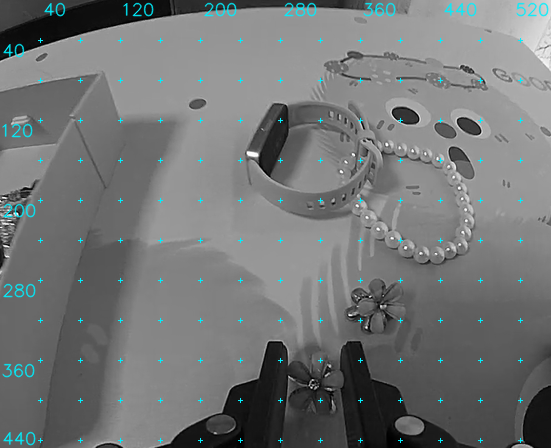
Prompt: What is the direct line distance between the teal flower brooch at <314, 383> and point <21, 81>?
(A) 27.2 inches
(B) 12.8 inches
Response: B

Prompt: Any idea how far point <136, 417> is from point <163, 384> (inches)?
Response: 0.7 inches

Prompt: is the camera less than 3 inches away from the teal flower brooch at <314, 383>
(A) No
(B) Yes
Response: A

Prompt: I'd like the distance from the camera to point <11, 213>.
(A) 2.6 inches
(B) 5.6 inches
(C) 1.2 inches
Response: B

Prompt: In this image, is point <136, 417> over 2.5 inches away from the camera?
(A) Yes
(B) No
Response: A

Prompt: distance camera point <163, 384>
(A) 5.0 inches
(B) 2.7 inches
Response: A

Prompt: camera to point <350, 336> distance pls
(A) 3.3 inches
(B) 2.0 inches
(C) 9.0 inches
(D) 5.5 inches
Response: D

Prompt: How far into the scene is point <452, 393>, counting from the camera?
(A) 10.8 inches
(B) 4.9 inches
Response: B

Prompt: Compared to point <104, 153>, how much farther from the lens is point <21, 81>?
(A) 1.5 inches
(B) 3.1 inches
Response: B

